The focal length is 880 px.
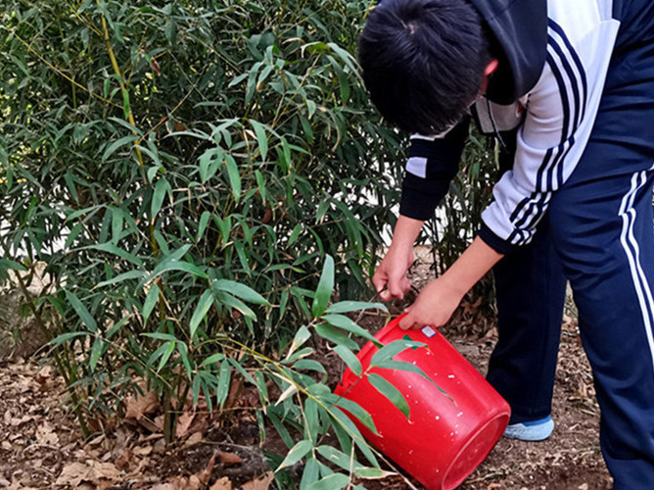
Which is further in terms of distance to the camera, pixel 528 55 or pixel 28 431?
pixel 28 431

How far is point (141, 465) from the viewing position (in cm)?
208

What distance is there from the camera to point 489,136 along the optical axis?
7.19ft

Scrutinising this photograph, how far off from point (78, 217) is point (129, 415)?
641 millimetres

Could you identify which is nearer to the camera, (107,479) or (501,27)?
(501,27)

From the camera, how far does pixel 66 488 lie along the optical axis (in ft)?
6.69

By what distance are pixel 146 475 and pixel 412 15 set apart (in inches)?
50.9

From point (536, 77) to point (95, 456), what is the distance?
140 cm

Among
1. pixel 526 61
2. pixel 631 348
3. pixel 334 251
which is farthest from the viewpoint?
pixel 334 251

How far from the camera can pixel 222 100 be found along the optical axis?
71.3 inches

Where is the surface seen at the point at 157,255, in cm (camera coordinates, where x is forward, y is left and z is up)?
(178, 34, -2)

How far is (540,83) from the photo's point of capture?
1.47 meters

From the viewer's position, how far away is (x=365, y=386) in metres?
1.84

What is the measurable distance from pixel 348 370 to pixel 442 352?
0.66ft

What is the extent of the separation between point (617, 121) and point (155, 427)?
131 cm

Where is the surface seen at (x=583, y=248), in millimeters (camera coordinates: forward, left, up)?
(1632, -478, -6)

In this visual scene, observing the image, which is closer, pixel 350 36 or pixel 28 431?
pixel 350 36

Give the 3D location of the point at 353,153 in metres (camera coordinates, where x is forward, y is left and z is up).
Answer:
(1.92, -0.06, 0.20)

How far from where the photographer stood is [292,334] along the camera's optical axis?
79.3 inches

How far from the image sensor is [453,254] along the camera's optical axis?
2549 mm

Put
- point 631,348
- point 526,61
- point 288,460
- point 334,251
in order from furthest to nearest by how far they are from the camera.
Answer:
point 334,251, point 631,348, point 526,61, point 288,460

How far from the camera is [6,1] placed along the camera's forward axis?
5.90 feet

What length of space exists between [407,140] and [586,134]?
0.53 m
